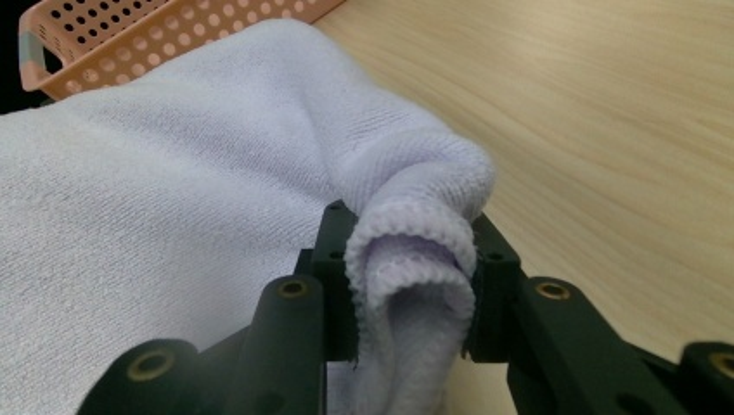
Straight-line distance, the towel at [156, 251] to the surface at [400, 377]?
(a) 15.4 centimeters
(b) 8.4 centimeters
b
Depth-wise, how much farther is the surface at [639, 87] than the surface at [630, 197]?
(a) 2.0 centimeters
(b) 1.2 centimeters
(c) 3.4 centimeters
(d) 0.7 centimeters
c
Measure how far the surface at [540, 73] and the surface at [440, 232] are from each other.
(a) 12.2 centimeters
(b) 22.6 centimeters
b
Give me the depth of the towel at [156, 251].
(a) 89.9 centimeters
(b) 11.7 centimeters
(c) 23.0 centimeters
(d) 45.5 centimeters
b
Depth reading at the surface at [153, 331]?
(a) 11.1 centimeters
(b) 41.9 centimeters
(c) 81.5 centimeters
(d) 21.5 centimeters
a
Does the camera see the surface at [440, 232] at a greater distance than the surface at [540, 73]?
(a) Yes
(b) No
b
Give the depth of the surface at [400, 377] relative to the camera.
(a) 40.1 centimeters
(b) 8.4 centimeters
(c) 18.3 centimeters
b
